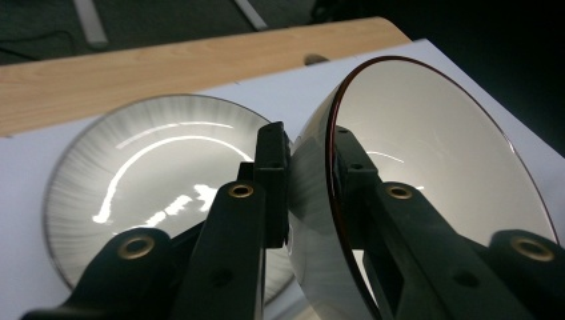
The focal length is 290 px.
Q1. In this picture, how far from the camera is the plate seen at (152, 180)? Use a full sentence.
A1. The plate seen at (152, 180) sits 0.229 meters from the camera.

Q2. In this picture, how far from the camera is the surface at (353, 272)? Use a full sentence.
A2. The surface at (353, 272) sits 0.070 meters from the camera.

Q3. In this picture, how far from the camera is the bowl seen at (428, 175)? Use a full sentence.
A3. The bowl seen at (428, 175) sits 0.154 meters from the camera.

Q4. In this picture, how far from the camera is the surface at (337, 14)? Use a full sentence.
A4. The surface at (337, 14) sits 1.299 meters from the camera.

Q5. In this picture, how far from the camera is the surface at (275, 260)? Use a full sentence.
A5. The surface at (275, 260) sits 0.209 meters from the camera.

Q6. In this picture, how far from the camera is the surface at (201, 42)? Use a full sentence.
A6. The surface at (201, 42) sits 0.374 meters from the camera.

